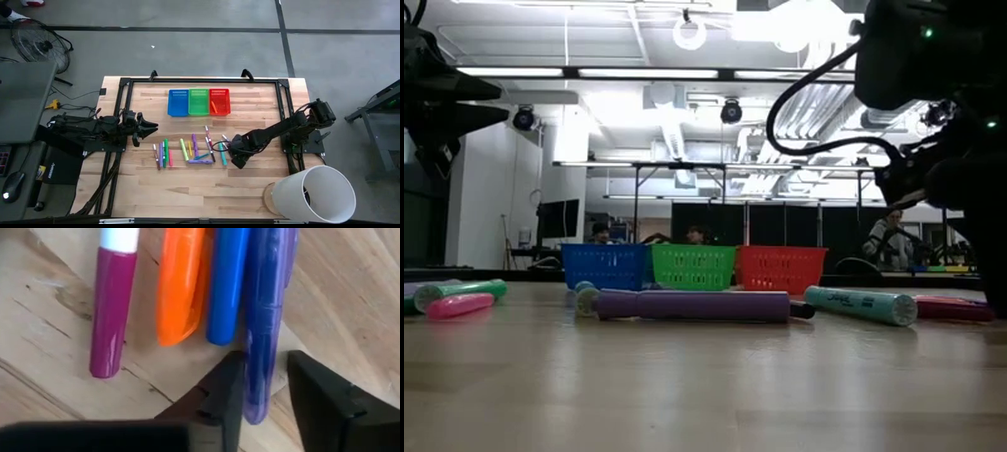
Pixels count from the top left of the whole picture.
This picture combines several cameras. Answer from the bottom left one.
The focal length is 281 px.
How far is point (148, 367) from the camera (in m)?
0.097
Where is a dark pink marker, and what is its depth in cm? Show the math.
Pixel: (115, 278)
Edges: (96, 264), (135, 269)
Span in pixels = √((135 − 96)² + (269 − 264)²) = 39 px
Real span ≈ 1.0 cm
Depth = focal length × real span / span in pixels = 281 × 1.0 / 39 = 7.2 cm
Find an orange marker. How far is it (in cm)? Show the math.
Pixel: (183, 252)
Edges: (162, 249), (208, 253)
Span in pixels = √((208 − 162)² + (253 − 249)²) = 46 px
Real span ≈ 1.3 cm
Depth = focal length × real span / span in pixels = 281 × 1.3 / 46 = 7.9 cm
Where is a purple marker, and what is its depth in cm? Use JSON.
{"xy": [264, 286], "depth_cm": 8.0}
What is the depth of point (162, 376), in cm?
9.9
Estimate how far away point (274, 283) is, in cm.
8.0
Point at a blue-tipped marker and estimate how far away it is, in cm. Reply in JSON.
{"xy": [230, 269], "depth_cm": 7.7}
